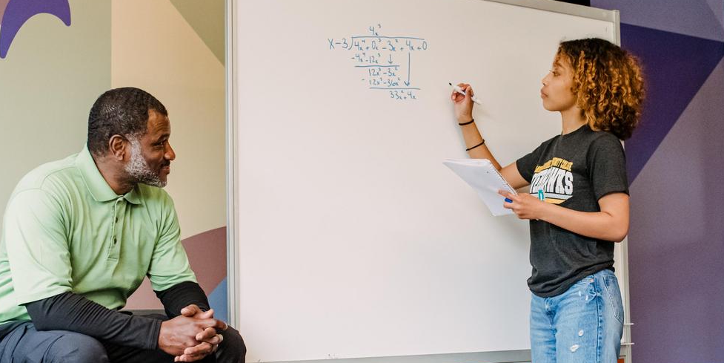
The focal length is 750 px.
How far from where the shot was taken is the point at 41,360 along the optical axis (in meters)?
1.55

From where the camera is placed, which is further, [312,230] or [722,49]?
[722,49]

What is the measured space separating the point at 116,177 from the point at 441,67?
41.8 inches

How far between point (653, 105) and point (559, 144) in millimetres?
1515

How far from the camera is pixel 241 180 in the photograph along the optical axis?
2.04m

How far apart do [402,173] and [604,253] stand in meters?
0.62

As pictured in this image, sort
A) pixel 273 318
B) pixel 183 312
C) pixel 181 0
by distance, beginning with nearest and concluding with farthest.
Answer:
pixel 183 312 → pixel 273 318 → pixel 181 0

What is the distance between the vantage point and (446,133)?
2.37m

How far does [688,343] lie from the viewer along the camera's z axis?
11.3 ft

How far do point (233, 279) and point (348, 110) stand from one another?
60cm

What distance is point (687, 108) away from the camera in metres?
3.52

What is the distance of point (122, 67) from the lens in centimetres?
247

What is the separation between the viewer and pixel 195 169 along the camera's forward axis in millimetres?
2576

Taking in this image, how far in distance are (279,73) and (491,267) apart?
0.92 meters

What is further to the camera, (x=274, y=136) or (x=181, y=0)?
(x=181, y=0)

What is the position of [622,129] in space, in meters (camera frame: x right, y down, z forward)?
(0.71, -0.14, 2.08)

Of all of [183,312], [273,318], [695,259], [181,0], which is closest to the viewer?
[183,312]

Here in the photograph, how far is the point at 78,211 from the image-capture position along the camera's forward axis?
178 cm

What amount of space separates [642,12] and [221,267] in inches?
87.4

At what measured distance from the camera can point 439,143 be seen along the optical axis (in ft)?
7.73

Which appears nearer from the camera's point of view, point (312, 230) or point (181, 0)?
point (312, 230)

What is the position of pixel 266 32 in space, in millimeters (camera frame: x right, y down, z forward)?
(-269, -419, 2107)

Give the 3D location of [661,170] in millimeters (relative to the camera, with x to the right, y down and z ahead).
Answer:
(1340, -49, 3429)
